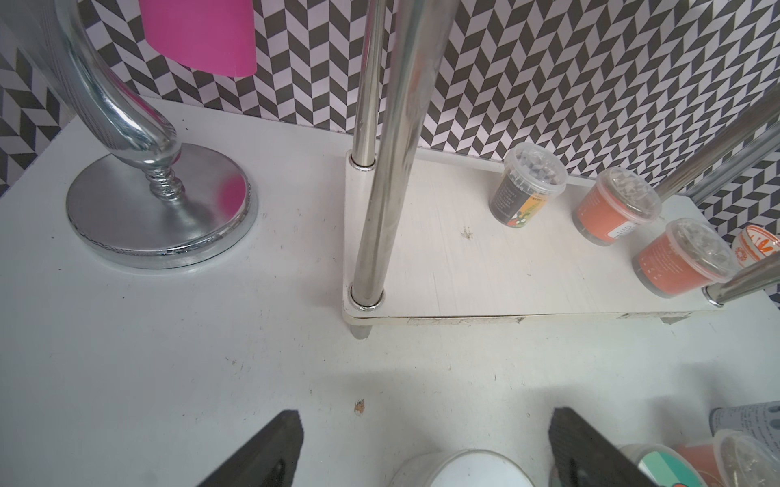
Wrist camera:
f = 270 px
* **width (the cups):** 6.1 cm.
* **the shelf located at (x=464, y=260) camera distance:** 28.1 cm.
